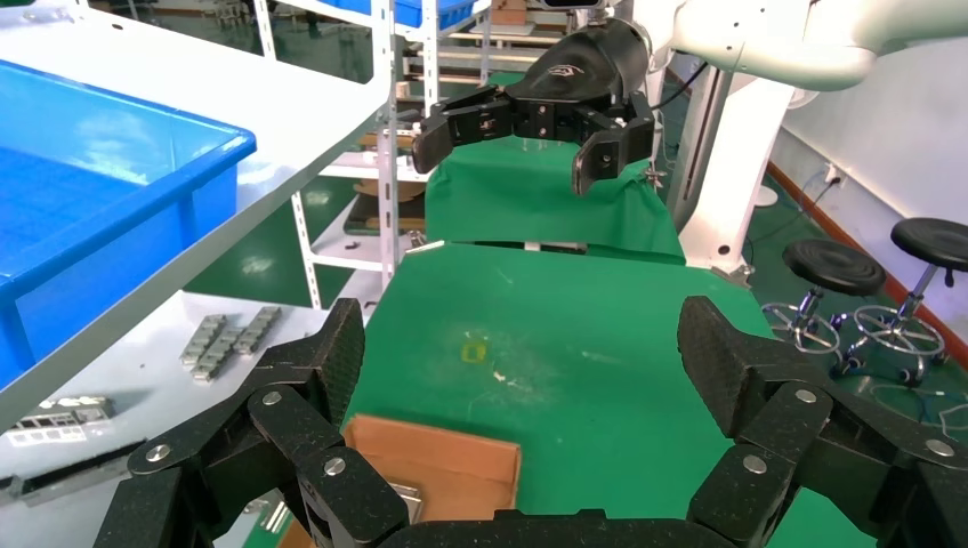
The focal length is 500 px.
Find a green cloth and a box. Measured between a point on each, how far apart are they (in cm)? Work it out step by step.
Green cloth: at (502, 199), depth ≈ 135.3 cm
Box: at (461, 467), depth ≈ 51.1 cm
Difference in the image plane ≈ 41.9 cm
Depth difference = 135.3 - 51.1 = 84.2 cm
Total distance = √(difference in the image plane² + depth difference²) = √(41.9² + 84.2²) = 94.0 cm
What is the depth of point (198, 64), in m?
0.636
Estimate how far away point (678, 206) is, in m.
1.875
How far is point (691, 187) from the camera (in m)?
1.817
